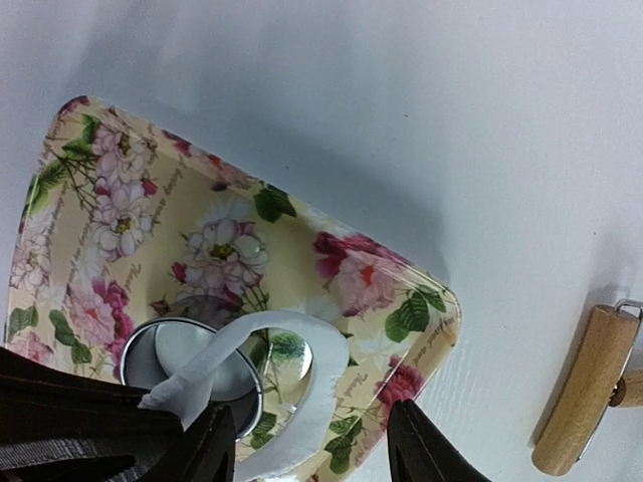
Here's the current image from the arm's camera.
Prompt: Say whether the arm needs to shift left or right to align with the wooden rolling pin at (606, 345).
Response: right

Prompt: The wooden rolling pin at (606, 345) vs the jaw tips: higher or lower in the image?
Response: higher

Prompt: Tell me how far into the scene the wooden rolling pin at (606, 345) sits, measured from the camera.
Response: roughly 13 centimeters

